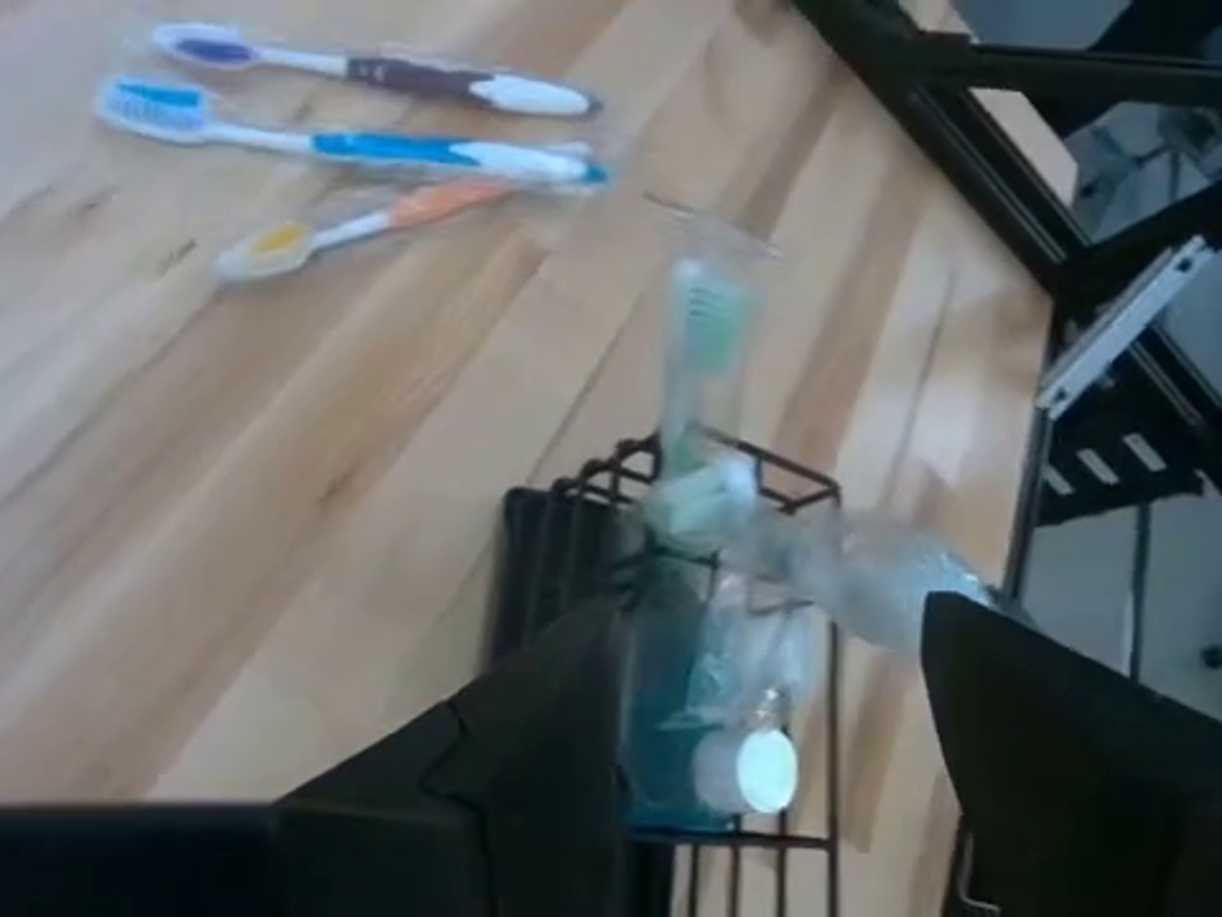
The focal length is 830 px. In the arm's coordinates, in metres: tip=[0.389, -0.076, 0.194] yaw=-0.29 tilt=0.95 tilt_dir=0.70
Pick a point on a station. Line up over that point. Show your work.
Station: pixel (698, 689)
Spot straight below the gripper: (355, 727)
Error right in the image ≈ 0.070 m
Error up in the image ≈ 0.008 m
Image right, in the arm's axes = (cos(yaw), sin(yaw)) = (cos(-0.29), sin(-0.29)) = (0.958, -0.286)
Image up, in the arm's axes = (-sin(yaw), cos(yaw)) = (0.286, 0.958)
Move = error right × image right + error up × image up = 0.070 × (0.958, -0.286) + 0.008 × (0.286, 0.958) = (0.069, -0.012) m
Target = tip + move = (0.389, -0.076) + (0.069, -0.012) = (0.458, -0.088) m
Distance to move = √(0.069² + (-0.012)²) = 0.070 m
Already lined up (within 0.02 m)? 0.070 ≥ 0.02, so no
